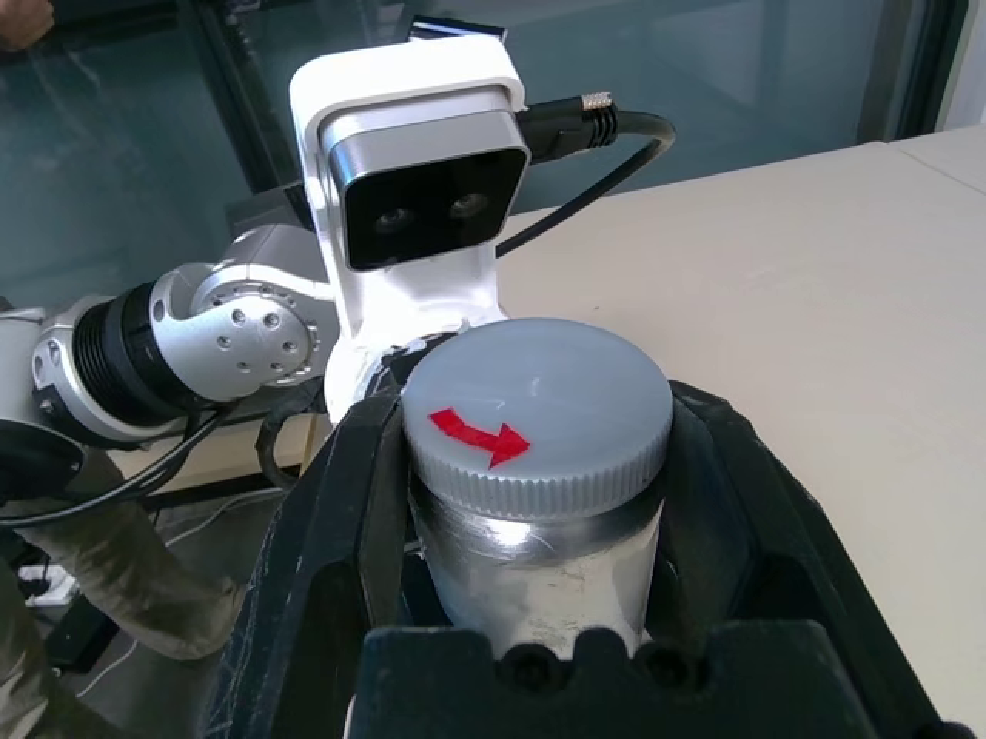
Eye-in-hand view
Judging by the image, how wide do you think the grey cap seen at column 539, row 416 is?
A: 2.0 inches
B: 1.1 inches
A
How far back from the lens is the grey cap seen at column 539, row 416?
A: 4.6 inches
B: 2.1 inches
A
